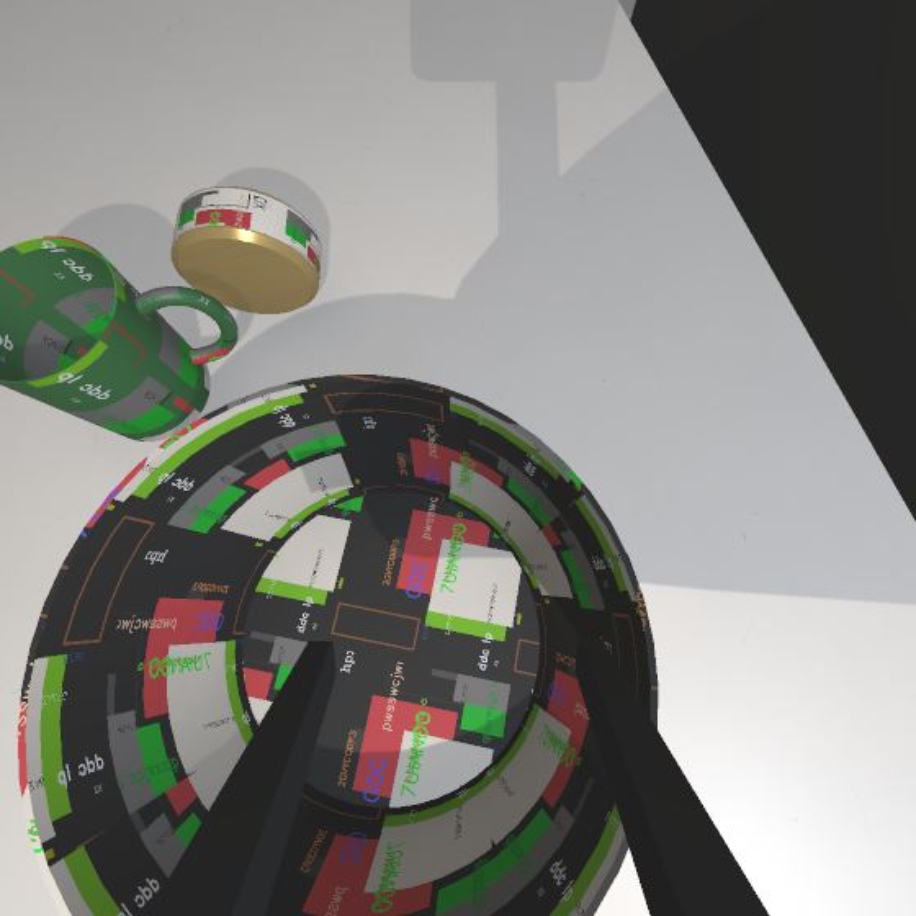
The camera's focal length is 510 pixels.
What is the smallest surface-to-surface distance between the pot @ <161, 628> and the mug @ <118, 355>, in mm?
82 mm
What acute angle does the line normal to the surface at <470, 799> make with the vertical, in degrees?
78 degrees
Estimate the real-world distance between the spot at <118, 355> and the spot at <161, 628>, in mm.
135 mm
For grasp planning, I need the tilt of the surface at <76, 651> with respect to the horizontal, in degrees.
86 degrees
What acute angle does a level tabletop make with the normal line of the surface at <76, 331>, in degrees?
2 degrees
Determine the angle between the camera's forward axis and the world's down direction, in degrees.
16 degrees
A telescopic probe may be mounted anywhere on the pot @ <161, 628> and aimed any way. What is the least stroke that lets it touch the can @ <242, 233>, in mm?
119 mm
